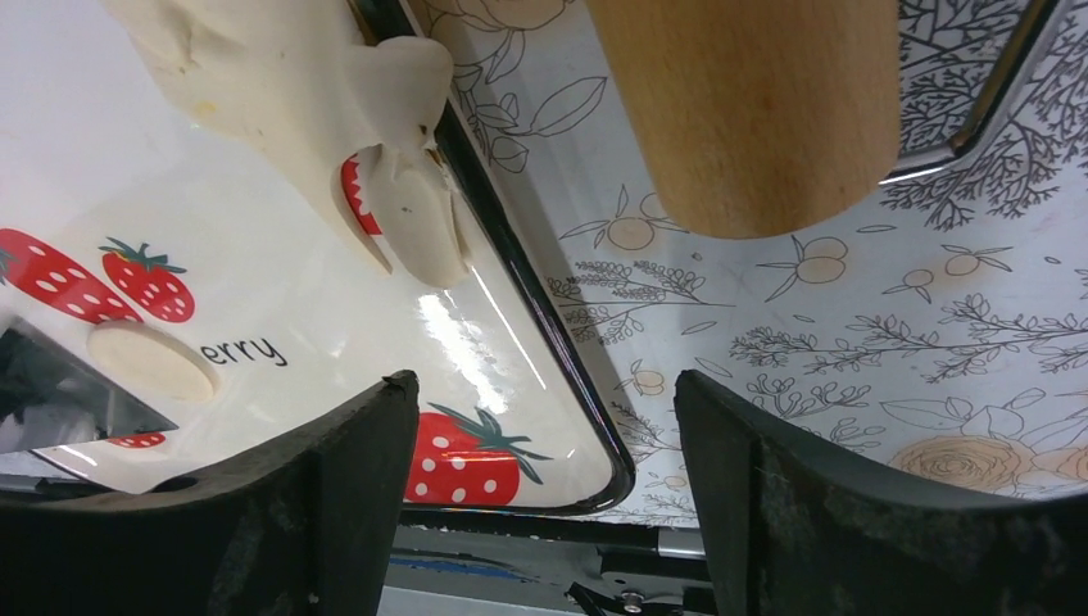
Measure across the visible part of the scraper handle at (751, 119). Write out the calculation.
Physical span ≈ 3.8 cm
Edge pixels: (630, 119), (898, 119)
Apparent span = 898 - 630 = 268 px
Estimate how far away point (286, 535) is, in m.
0.078
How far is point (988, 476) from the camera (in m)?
0.185
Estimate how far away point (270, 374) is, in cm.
22.7
